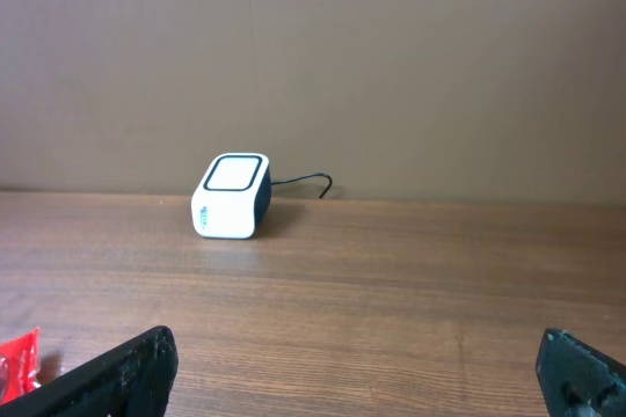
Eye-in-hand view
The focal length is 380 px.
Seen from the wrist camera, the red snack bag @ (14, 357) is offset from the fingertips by 281 mm to the left.
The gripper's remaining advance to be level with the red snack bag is 153 mm.
